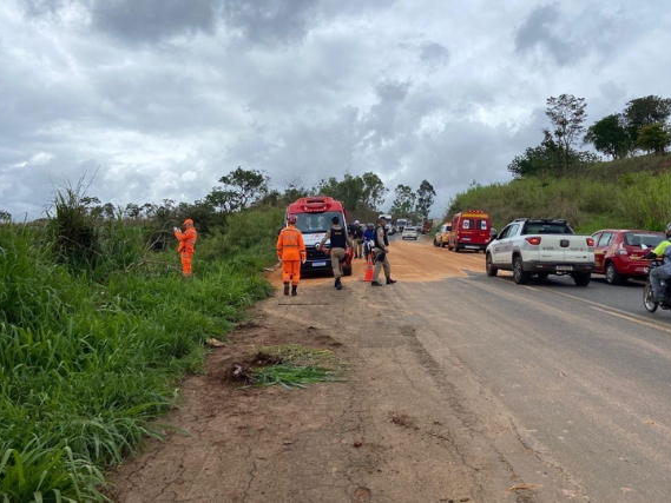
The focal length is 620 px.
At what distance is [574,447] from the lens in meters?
4.27

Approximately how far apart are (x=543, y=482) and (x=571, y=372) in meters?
2.89

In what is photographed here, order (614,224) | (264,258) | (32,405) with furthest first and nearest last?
(614,224) > (264,258) > (32,405)

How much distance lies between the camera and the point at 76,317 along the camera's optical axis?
6412 millimetres

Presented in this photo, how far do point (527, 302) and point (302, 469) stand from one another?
9180mm

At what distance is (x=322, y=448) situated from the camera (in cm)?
436

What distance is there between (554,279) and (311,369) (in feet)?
42.4

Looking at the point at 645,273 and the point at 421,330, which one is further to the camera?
the point at 645,273

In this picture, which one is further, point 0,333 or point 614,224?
point 614,224

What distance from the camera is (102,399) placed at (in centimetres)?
480

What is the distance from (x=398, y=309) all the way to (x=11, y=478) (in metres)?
8.33

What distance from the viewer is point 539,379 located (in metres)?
6.08

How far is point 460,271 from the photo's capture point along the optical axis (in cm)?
2059

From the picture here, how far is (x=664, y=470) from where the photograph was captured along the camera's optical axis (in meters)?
3.84

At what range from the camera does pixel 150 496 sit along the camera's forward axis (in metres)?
3.69

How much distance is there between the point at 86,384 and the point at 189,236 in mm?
9589

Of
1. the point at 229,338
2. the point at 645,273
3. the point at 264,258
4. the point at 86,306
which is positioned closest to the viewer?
the point at 86,306

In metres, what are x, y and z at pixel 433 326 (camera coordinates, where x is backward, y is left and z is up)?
(-9.23, -1.48, -1.14)

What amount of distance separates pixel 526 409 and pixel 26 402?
12.9 ft

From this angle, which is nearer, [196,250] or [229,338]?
[229,338]

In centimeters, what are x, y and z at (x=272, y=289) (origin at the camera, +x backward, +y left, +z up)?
(-1440, 144, -88)

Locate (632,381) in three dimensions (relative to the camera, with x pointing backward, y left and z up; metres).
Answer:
(-5.98, -2.95, -1.29)

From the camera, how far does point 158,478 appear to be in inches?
155
